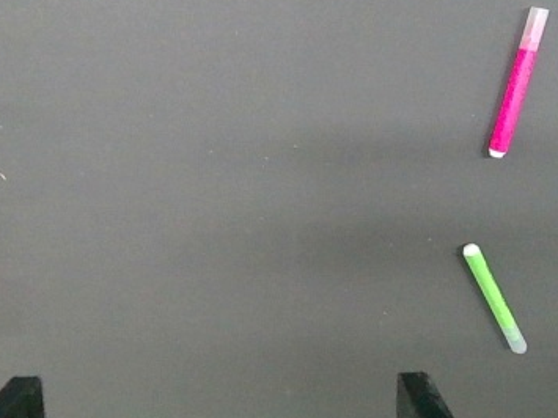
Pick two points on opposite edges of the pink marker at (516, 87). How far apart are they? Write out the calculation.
Actual size ≈ 13.1 cm
Edge pixels: (496, 157), (540, 8)
Size in pixels = √((540 − 496)² + (157 − 8)²) = 155 px
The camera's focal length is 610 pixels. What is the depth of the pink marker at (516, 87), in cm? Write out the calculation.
Depth = focal length × actual size ÷ size in pixels = 610 × 13.1 ÷ 155 = 51.6 cm
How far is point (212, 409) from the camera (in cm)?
63.6
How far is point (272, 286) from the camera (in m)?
0.59
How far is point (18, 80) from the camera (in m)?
0.52
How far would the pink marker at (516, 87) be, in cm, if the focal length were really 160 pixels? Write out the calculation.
Depth = focal length × actual size ÷ size in pixels = 160 × 13.1 ÷ 155 = 13.5 cm
